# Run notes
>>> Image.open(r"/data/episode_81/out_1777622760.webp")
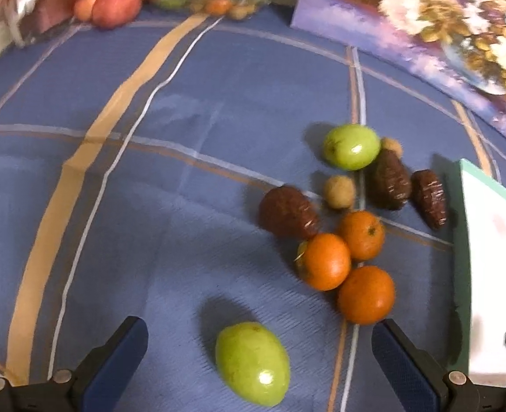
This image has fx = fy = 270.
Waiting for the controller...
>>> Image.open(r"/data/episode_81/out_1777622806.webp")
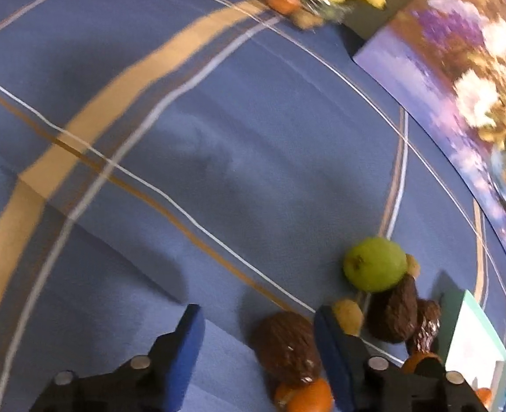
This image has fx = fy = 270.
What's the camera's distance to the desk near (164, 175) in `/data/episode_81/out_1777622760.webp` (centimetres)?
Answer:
19.4 centimetres
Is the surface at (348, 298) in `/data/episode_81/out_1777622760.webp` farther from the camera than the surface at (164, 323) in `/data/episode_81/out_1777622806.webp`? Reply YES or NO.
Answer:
YES
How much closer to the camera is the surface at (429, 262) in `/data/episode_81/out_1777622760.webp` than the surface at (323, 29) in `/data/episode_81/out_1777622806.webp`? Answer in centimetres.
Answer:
10.1 centimetres
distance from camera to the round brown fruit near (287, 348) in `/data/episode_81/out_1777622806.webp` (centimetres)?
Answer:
12.1 centimetres
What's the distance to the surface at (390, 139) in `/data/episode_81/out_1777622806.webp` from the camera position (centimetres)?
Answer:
25.9 centimetres
